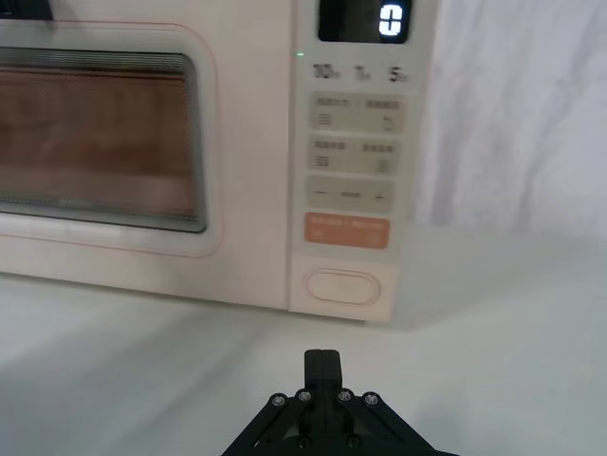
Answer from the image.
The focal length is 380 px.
Estimate the actual length of the button near (329,285). Give it in mm.
53 millimeters

